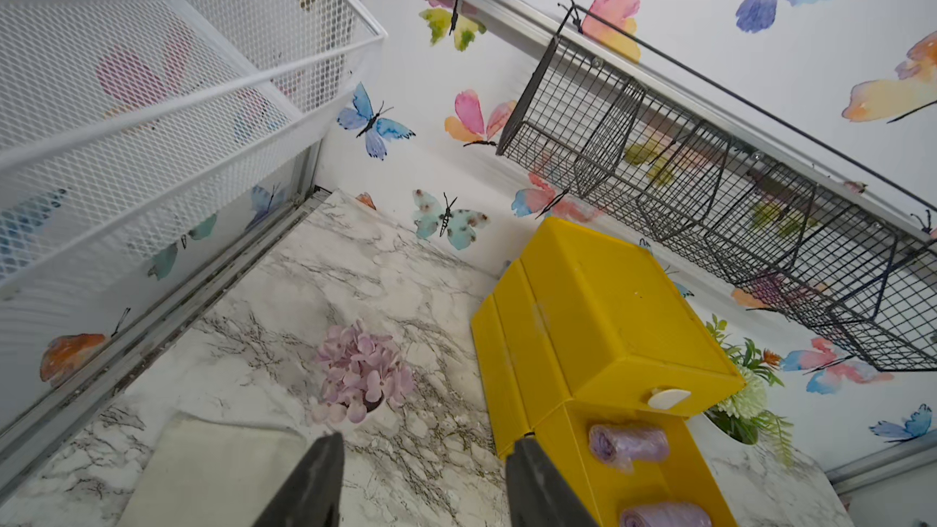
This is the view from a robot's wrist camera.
- Left/right offset of the yellow drawer at (631, 341) with respect to the end effector? Round it.
- right: 20 centimeters
- Please report the distance between the lens and the lilac roll at (667, 526). Round it.
- approximately 36 centimeters
- what in-plane offset gets the end effector aligned with the lilac roll at (667, 526) in the wrist cam view
Round it.
- right: 24 centimeters; down: 31 centimeters
- How far from the camera would you say the yellow drawer at (631, 341) is? Round it.
- approximately 35 centimeters
